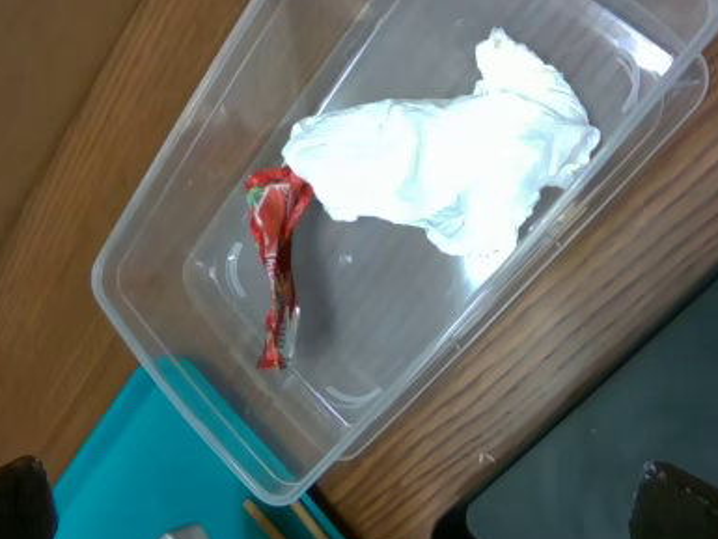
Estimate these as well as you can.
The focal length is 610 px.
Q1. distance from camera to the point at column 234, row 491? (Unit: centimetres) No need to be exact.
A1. I'd say 45 centimetres.

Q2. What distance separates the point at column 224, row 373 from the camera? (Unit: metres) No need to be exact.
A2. About 0.45 metres from the camera.

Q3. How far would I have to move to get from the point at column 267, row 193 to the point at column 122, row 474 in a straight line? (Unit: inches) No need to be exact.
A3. Around 11 inches.

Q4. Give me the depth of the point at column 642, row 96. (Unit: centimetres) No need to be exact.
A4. It's 33 centimetres away.

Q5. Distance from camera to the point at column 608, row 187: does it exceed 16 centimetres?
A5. yes

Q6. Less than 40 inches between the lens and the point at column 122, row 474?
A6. yes

